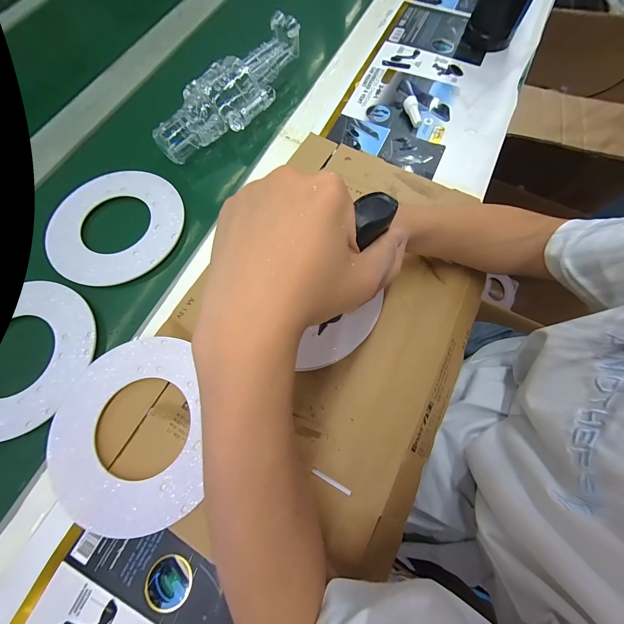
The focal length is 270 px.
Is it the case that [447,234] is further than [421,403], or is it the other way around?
[421,403]

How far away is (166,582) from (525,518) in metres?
0.325

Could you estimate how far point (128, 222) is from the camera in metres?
0.389

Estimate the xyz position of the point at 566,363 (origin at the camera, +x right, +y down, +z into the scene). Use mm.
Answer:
(254, 51, 265)

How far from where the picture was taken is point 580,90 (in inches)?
35.27

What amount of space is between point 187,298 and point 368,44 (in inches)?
23.26

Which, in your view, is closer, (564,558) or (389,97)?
(564,558)

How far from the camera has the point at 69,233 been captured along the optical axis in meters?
0.371

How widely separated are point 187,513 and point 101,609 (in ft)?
0.353

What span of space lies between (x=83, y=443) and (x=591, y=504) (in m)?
0.459

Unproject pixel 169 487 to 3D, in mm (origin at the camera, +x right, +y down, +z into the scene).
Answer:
(-144, 177, 268)

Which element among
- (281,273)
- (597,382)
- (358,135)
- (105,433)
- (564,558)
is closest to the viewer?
(281,273)

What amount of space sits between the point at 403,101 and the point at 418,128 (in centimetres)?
6.0

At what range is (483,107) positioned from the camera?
17.48 inches

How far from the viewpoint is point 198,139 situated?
1.378ft

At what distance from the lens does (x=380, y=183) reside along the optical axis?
15.60 inches

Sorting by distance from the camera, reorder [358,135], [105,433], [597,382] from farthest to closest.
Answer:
[358,135] → [105,433] → [597,382]

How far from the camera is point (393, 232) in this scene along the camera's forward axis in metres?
0.184

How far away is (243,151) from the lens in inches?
20.40

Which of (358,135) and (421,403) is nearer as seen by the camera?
(421,403)

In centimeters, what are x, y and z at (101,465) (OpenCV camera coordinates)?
(-21.9, 16.0, 27.7)

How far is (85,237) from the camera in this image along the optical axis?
1.231 feet

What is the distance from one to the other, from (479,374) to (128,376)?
1.484 ft
